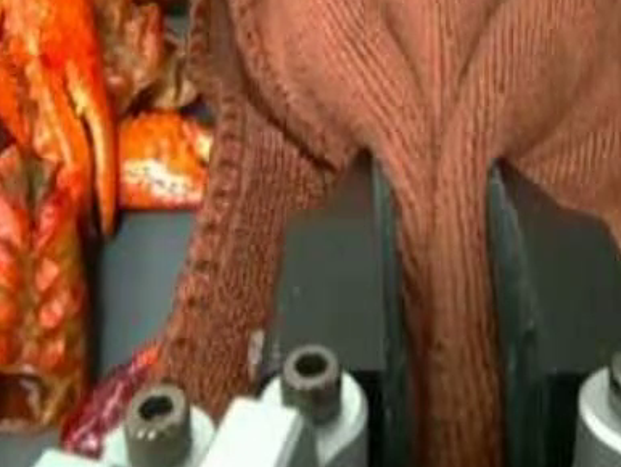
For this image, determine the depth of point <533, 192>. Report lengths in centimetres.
11.4 cm.
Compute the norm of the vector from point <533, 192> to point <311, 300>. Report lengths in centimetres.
3.7 cm.
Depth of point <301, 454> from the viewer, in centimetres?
7.8 cm.
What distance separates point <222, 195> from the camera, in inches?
5.6 in.
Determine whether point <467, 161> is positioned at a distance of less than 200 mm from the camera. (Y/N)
Y.
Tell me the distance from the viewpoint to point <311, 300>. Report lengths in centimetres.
9.9 cm.
